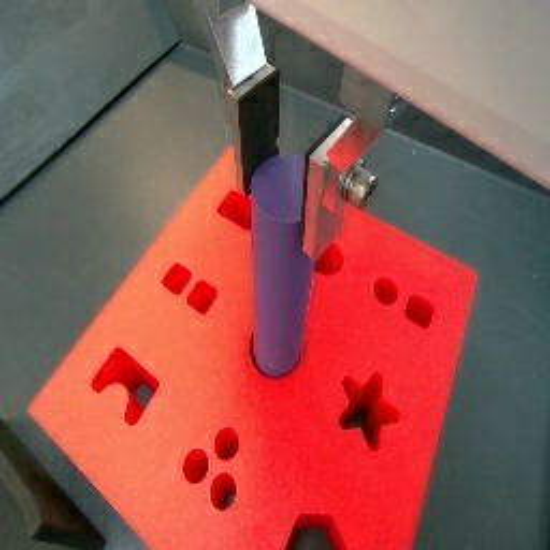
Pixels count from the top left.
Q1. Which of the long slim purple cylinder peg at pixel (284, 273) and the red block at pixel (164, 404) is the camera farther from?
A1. the red block

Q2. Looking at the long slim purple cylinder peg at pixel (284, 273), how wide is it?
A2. around 2.8 cm

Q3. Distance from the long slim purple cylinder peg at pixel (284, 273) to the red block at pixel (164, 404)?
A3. around 11.0 cm

